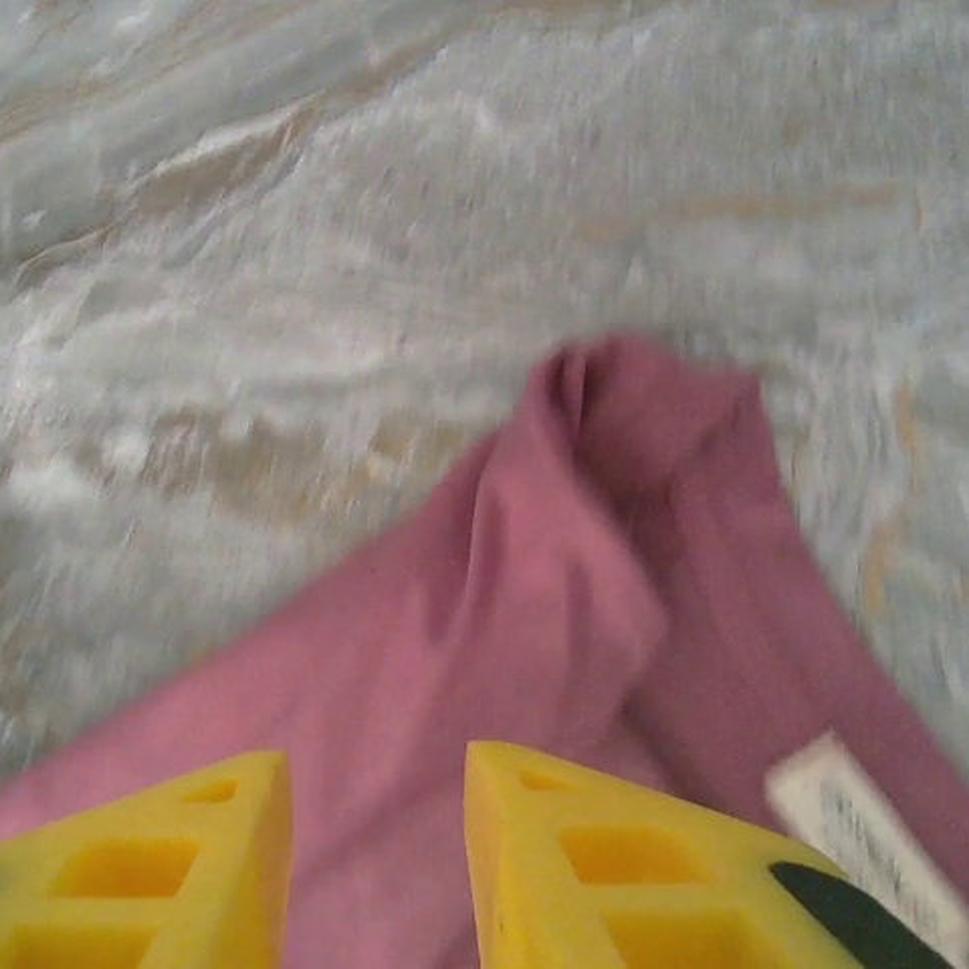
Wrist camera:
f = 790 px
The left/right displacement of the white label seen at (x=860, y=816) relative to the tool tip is 9.5 cm to the right.
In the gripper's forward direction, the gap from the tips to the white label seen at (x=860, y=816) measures 4.1 cm.
